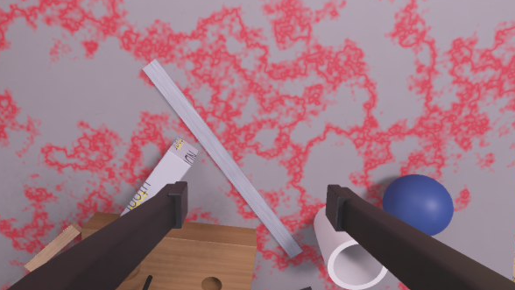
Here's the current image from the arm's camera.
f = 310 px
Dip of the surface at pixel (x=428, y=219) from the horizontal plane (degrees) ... 9 degrees
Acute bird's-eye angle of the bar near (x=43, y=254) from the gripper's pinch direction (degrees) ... 42 degrees
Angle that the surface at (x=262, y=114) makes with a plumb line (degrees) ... 90 degrees
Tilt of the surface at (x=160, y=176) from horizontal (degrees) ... 0 degrees
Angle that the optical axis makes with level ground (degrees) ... 72 degrees
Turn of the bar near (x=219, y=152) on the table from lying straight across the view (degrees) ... 55 degrees
